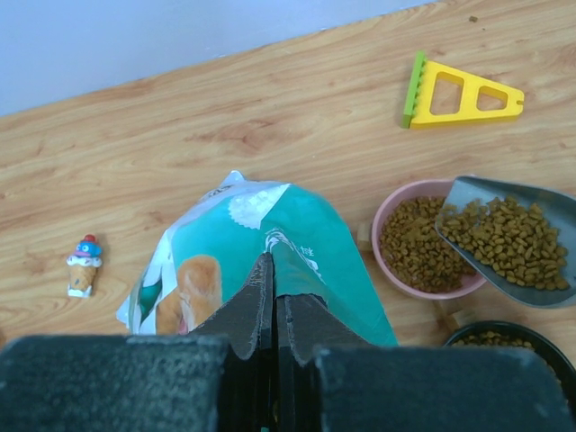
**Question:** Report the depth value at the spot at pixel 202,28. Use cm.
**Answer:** Its depth is about 54.0 cm.

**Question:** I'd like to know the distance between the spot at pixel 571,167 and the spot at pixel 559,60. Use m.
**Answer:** The distance is about 0.150 m.

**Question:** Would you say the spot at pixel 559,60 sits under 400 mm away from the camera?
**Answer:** No

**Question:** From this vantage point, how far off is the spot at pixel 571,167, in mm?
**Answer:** 450 mm from the camera.

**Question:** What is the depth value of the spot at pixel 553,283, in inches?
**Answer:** Maybe 10.3 in.

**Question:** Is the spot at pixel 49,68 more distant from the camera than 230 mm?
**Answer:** Yes

